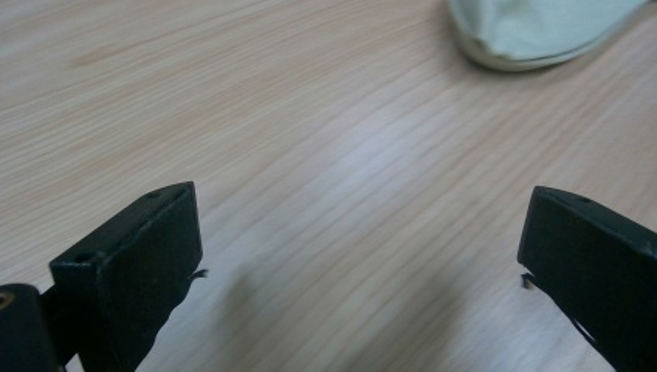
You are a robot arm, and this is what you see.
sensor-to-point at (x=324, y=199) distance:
12.8 cm
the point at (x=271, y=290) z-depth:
11.2 cm
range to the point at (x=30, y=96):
15.0 cm
